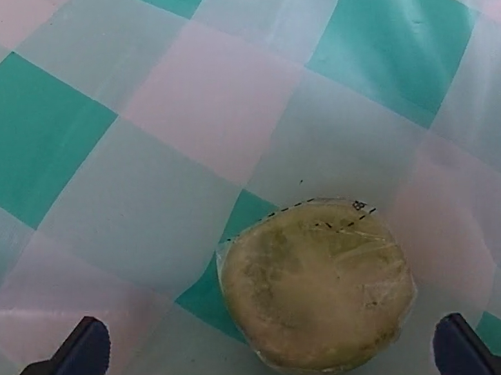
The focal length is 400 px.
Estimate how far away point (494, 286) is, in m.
0.150
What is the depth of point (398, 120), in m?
0.153
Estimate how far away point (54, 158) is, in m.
0.124
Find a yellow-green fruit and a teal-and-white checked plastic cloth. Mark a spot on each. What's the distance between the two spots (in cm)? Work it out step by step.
Yellow-green fruit: at (315, 284), depth ≈ 12.2 cm
Teal-and-white checked plastic cloth: at (36, 77), depth ≈ 13.0 cm
Offset across the image ≈ 13.0 cm
Depth offset = 13.0 − 12.2 = 0.8 cm
Total distance = √(offset across the image² + depth offset²) = √(13.0² + 0.8²) = 13.0 cm
